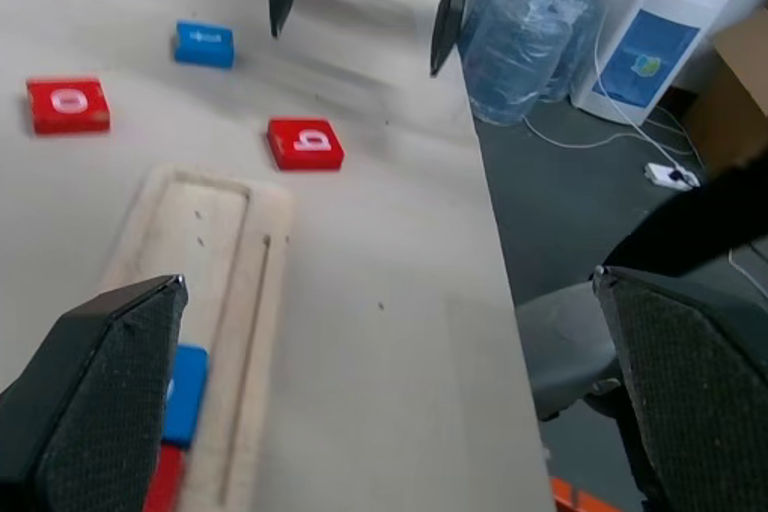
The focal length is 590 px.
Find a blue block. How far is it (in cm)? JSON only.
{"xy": [202, 42], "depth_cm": 31.6}
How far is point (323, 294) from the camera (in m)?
0.226
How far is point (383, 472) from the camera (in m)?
0.181
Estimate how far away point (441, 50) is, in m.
0.292
